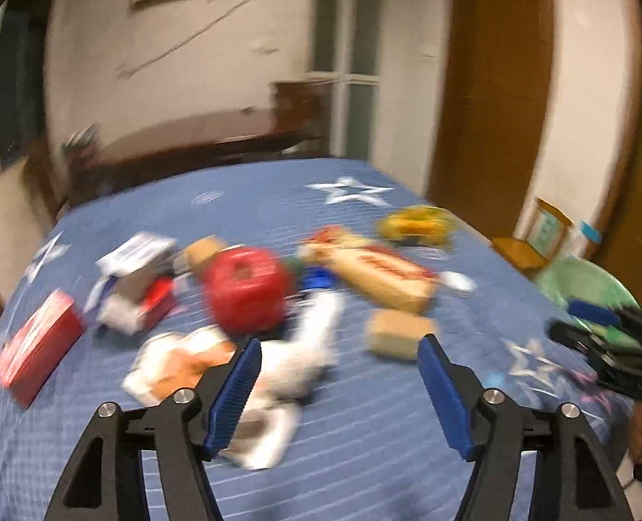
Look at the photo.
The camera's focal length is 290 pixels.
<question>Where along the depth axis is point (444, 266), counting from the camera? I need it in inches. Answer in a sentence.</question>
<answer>Looking through the camera, point (444, 266) is about 13.0 in away.</answer>
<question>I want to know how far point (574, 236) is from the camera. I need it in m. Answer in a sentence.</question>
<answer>Point (574, 236) is at a depth of 0.946 m.</answer>
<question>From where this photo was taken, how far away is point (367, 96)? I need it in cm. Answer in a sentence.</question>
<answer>Looking through the camera, point (367, 96) is about 207.0 cm away.</answer>
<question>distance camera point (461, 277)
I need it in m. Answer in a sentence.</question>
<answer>Point (461, 277) is at a depth of 0.295 m.</answer>
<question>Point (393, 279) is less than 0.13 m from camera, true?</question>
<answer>no</answer>
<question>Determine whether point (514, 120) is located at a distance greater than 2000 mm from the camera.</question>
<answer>no</answer>
